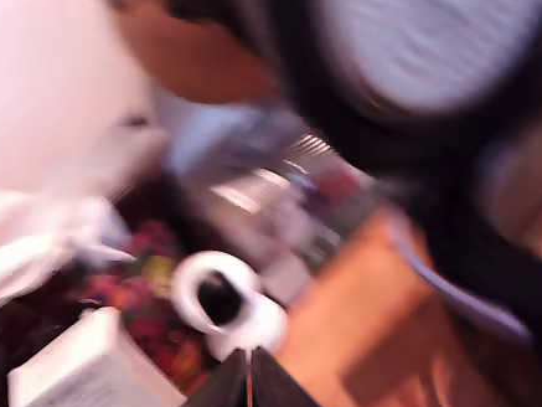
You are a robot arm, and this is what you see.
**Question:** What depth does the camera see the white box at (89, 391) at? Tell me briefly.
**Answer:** The distance between the lens and the white box at (89, 391) is 38.3cm.

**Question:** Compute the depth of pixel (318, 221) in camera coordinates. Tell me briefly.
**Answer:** Relative to the camera, pixel (318, 221) sits at a depth of 54.0cm.

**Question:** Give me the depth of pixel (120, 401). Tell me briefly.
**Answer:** The distance from the camera to pixel (120, 401) is 39.8cm.

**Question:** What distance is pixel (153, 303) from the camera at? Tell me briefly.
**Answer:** From the lens, pixel (153, 303) is about 48.5cm away.

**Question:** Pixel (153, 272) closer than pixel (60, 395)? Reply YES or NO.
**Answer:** NO

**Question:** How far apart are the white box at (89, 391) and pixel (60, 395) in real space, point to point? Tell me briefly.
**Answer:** Measured in 3D, the distance from the white box at (89, 391) to pixel (60, 395) is 2.0cm.

